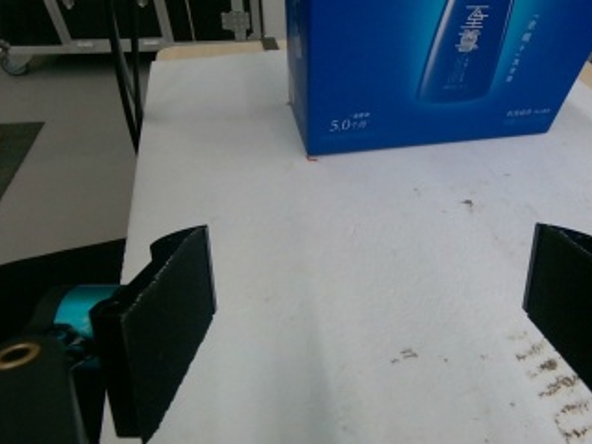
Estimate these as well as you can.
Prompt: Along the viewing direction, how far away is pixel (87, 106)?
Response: 1704 millimetres

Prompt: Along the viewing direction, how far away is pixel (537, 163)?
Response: 348 millimetres

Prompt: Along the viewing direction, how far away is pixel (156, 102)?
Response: 421 millimetres

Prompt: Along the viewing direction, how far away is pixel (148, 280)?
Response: 75 millimetres

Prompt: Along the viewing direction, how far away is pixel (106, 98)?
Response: 1744 millimetres

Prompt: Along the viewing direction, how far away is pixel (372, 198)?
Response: 316 millimetres

